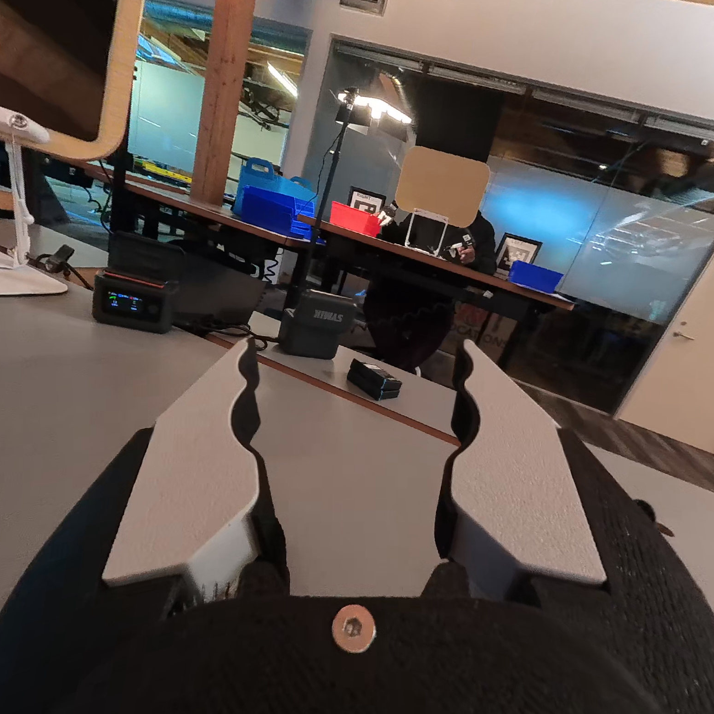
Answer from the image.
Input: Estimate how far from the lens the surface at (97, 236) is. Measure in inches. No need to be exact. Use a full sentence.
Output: Along the camera's viewing axis, the surface at (97, 236) is 127 in out.
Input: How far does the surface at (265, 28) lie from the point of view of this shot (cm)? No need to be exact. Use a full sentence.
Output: The distance from the camera to the surface at (265, 28) is 368 cm.
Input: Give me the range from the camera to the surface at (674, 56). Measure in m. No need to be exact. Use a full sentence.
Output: The depth of the surface at (674, 56) is 2.88 m.
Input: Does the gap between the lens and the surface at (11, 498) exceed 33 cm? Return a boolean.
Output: false
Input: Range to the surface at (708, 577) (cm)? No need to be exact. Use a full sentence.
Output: From the lens, the surface at (708, 577) is about 30 cm away.
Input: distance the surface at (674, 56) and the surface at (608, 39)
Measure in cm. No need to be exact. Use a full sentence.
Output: The surface at (674, 56) and the surface at (608, 39) are 49 cm apart.
